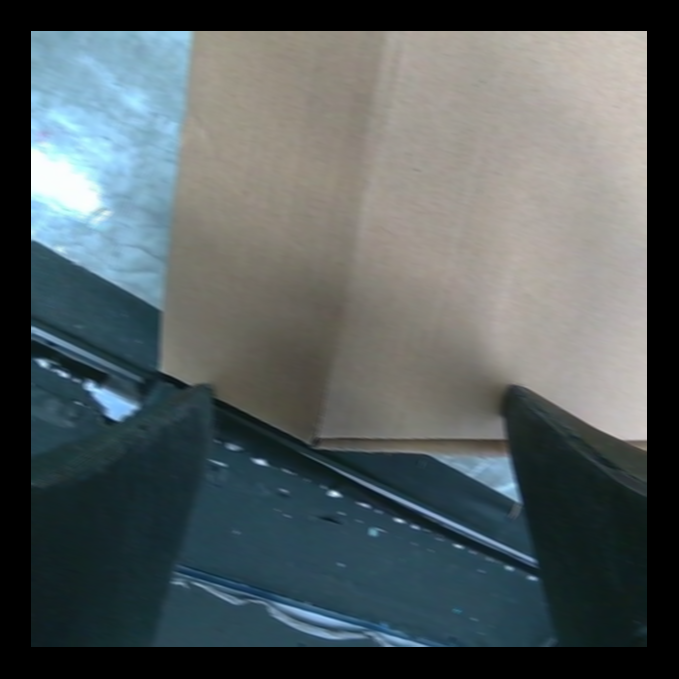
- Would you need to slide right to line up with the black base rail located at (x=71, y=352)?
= no
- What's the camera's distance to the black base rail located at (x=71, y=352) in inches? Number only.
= 7
